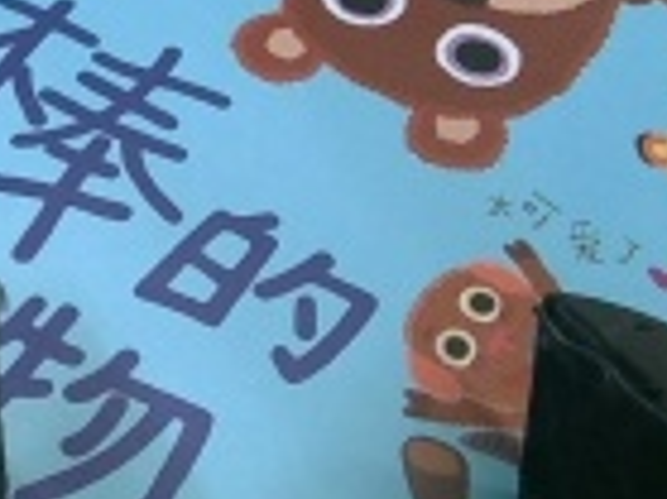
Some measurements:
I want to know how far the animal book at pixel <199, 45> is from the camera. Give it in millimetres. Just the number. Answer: 142
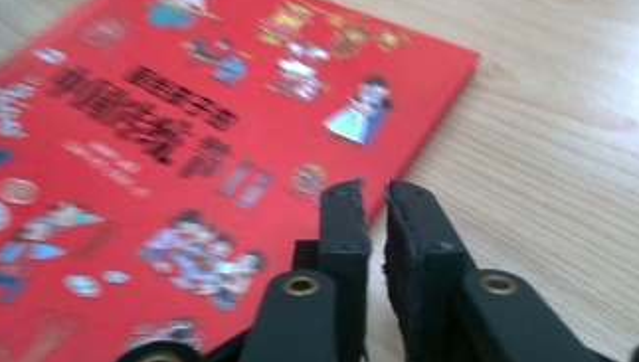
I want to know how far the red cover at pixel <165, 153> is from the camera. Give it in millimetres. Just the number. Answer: 147
